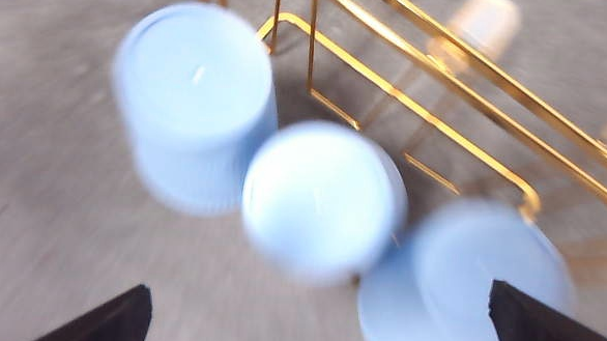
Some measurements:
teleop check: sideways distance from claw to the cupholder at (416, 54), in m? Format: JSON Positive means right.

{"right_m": 0.031}

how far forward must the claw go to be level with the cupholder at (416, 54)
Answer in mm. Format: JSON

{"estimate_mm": 58}

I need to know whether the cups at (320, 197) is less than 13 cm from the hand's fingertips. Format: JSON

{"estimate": true}

